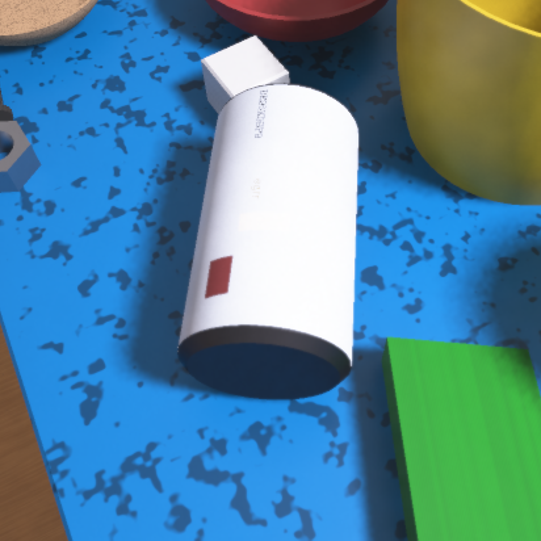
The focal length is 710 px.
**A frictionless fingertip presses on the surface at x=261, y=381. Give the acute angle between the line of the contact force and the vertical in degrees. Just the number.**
90

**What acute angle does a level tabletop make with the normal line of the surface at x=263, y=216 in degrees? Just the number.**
84

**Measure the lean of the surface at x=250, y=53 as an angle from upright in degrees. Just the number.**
90

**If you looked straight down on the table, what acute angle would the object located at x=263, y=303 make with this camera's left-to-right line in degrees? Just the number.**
85

